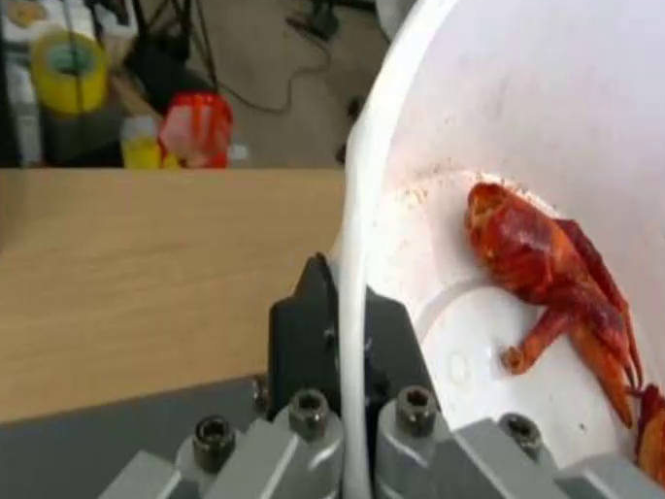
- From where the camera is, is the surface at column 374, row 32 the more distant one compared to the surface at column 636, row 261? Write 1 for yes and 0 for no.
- 1
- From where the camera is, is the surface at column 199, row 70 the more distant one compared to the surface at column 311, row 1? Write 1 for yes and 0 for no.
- 0
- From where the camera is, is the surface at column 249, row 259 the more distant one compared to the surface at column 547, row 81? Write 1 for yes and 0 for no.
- 1
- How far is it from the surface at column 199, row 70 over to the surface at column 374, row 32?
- roughly 56 inches
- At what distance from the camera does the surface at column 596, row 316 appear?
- roughly 9 inches
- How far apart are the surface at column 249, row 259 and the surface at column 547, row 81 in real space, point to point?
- roughly 19 inches
